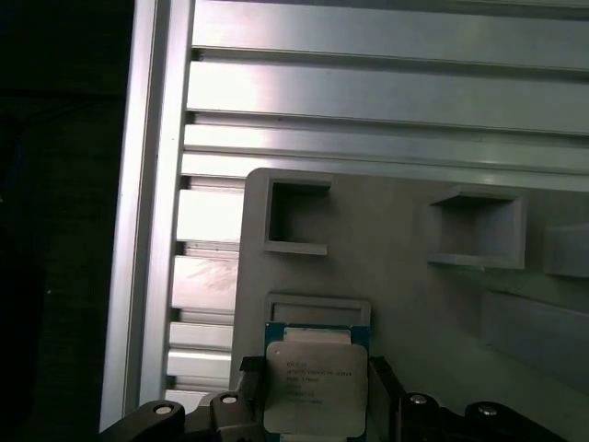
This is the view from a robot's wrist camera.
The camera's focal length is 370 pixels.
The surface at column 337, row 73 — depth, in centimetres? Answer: Estimated at 22.3 cm.
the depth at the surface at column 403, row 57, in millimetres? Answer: It's 223 mm away.
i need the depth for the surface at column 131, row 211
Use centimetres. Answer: I'd estimate 21.8 cm.
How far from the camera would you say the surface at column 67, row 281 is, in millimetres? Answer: Roughly 1040 mm from the viewpoint.
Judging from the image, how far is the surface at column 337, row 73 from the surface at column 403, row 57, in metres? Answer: Estimated: 0.042 m.
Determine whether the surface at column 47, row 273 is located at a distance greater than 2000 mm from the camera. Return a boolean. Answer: False
